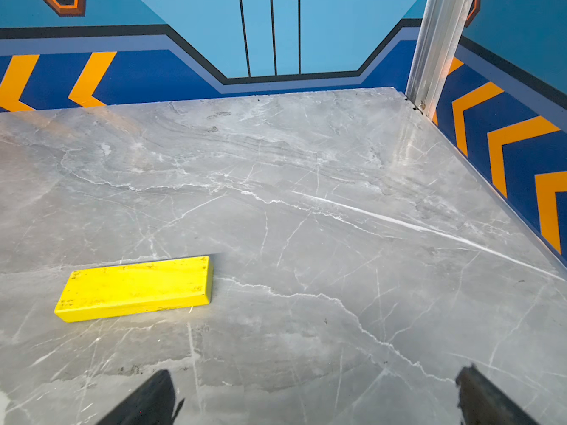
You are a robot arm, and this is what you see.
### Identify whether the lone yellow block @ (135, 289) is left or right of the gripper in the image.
The lone yellow block @ (135, 289)? left.

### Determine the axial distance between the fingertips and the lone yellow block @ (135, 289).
Looks like 86 millimeters.

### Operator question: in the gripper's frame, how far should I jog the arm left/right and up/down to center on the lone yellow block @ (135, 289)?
Go 121 millimeters left and 32 millimeters down.

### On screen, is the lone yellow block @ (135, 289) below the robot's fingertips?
No.

